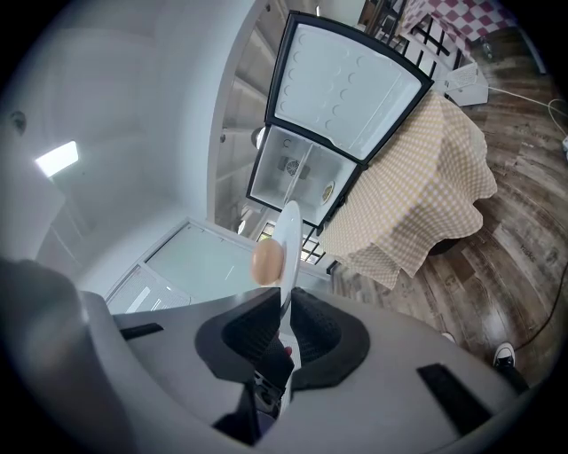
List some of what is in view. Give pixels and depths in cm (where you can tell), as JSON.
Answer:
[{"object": "food", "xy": [265, 262], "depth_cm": 14.1}, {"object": "plate", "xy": [290, 231]}]

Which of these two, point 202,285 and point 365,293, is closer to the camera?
point 365,293

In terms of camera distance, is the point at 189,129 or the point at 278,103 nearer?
the point at 278,103

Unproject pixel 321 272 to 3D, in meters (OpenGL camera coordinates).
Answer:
(0.533, -0.738, -1.925)

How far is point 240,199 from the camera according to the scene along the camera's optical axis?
470.6 centimetres

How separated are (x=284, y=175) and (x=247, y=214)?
4.15m

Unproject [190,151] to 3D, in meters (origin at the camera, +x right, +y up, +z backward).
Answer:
(-1.269, 0.963, -1.428)

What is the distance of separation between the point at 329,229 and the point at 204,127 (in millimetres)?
1737

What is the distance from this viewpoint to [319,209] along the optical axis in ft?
2.61

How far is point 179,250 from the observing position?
146.0 centimetres

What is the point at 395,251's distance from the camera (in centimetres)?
31.7

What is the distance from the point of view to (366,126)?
0.36 metres

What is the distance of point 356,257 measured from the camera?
0.45 meters

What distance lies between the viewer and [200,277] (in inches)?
52.28

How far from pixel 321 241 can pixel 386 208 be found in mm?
462

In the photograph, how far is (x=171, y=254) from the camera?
4.478 ft

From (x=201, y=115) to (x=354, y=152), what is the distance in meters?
1.73
